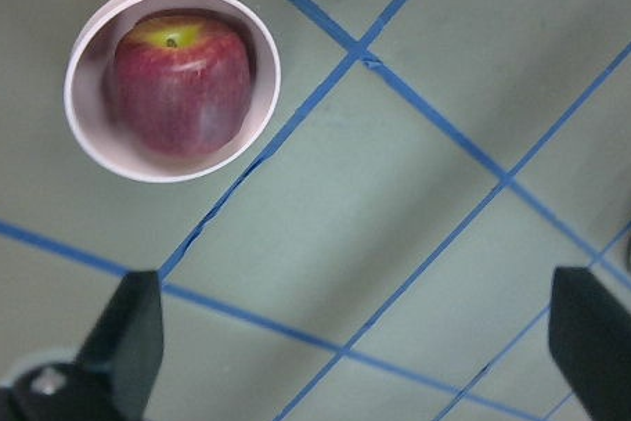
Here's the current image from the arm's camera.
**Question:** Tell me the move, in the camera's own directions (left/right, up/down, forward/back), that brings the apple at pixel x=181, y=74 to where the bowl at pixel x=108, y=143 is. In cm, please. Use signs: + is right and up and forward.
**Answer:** -4.8, -3.7, 3.1

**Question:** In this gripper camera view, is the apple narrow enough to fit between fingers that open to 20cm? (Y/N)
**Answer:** Y

